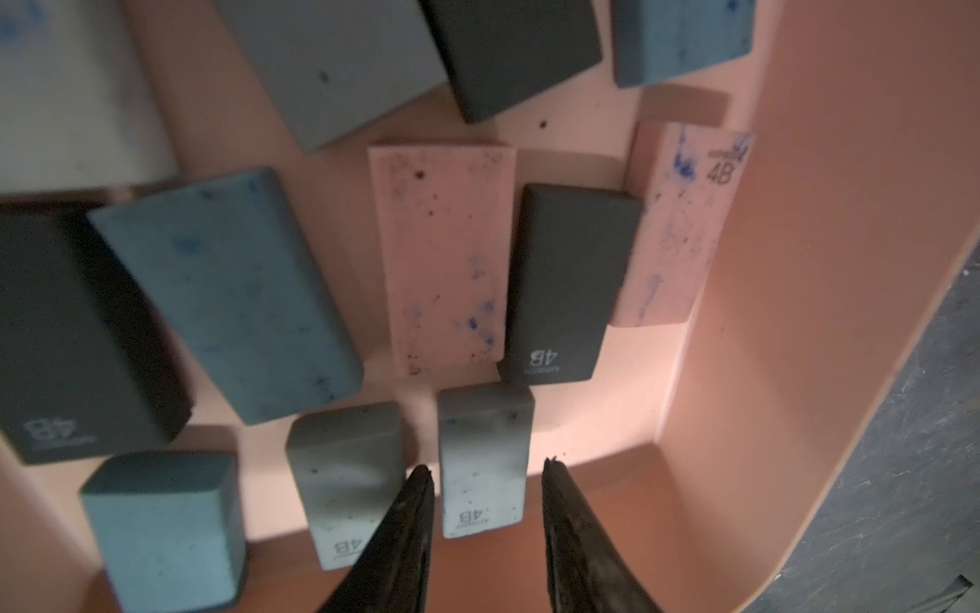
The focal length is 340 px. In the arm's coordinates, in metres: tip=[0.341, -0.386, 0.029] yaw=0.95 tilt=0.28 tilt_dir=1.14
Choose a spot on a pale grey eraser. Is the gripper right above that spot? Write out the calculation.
Pale grey eraser: pixel (485, 414)
Where the gripper would land: (489, 487)
Error right in the picture ≈ -0.001 m
Error up in the picture ≈ 0.026 m
Picture right, in the arm's axes = (cos(yaw), sin(yaw)) = (cos(0.95), sin(0.95)) = (0.582, 0.813)
Picture up, in the arm's axes = (-sin(yaw), cos(yaw)) = (-0.813, 0.582)
Move = error right × picture right + error up × picture up = -0.001 × (0.582, 0.813) + 0.026 × (-0.813, 0.582) = (-0.022, 0.014) m
Goal = tip + move = (0.341, -0.386) + (-0.022, 0.014) = (0.319, -0.372) m
Length of the move = √((-0.022)² + 0.014²) = 0.026 m
Lined up (within 0.02 m)? 0.026 ≥ 0.02, so no
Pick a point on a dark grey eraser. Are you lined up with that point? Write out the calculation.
Dark grey eraser: pixel (577, 226)
Where the gripper would land: (489, 487)
Error right in the picture ≈ 0.019 m
Error up in the picture ≈ 0.069 m
Picture right, in the arm's axes = (cos(yaw), sin(yaw)) = (cos(0.95), sin(0.95)) = (0.582, 0.813)
Picture up, in the arm's axes = (-sin(yaw), cos(yaw)) = (-0.813, 0.582)
Move = error right × picture right + error up × picture up = 0.019 × (0.582, 0.813) + 0.069 × (-0.813, 0.582) = (-0.045, 0.056) m
Goal = tip + move = (0.341, -0.386) + (-0.045, 0.056) = (0.296, -0.330) m
Length of the move = √((-0.045)² + 0.056²) = 0.072 m
Lined up (within 0.02 m)? 0.072 ≥ 0.02, so no
